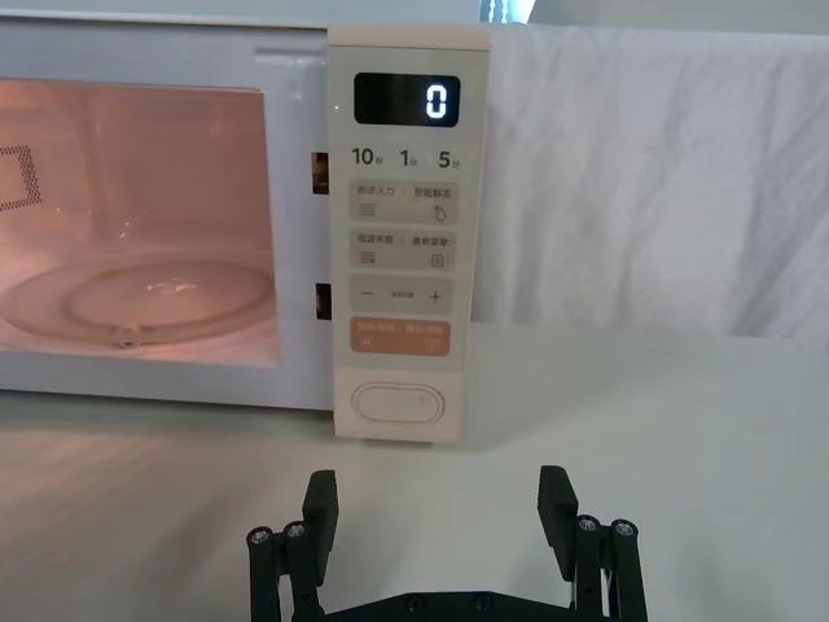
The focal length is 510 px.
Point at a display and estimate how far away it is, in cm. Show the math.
Position in the image: (408, 99)
Edges: (354, 98), (459, 102)
Apparent span = √((459 - 354)² + (102 - 98)²) = 105 px
True span ≈ 5.2 cm
Distance = focal length · true span / apparent span = 510 · 5.2 / 105 = 25.3 cm
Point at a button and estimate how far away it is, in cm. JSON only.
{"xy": [398, 403], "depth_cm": 32.2}
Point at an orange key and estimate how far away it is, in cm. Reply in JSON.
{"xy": [398, 337], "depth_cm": 30.4}
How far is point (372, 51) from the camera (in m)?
0.245
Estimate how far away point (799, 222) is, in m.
0.586
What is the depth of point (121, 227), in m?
0.421
